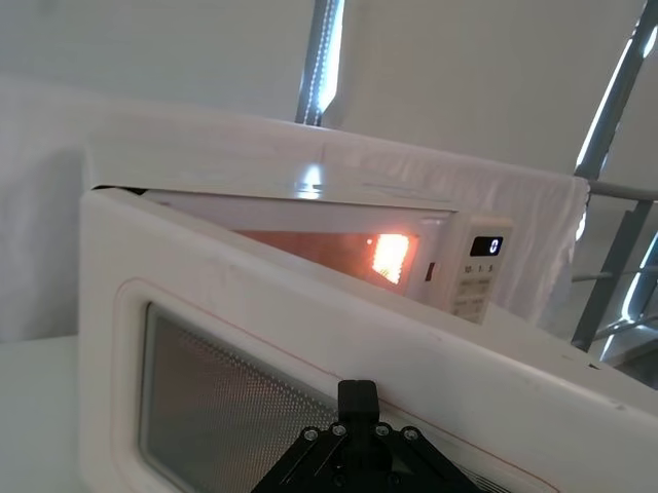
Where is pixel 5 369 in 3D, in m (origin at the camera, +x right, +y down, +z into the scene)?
(-0.355, 0.133, 0.438)

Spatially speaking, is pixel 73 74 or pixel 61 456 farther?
pixel 73 74

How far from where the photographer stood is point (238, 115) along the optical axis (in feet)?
2.01

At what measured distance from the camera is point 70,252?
541 millimetres

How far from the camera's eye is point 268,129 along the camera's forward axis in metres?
0.64

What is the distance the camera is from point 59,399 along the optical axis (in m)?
0.41

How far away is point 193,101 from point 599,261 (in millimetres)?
1786

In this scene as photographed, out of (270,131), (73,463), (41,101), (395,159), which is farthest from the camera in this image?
(395,159)

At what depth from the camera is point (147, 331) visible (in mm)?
243

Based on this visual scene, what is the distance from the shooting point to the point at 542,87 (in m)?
1.26

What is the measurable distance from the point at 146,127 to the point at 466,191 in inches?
27.42

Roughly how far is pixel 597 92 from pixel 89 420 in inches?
69.41

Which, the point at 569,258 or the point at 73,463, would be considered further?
the point at 569,258

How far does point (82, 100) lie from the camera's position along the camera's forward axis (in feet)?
1.63

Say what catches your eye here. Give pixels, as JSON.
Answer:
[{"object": "dark window", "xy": [227, 412]}]

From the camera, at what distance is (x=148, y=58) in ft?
2.37

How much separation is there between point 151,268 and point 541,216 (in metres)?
1.18

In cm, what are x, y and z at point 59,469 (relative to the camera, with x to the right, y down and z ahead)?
(-22.9, 18.7, 33.8)
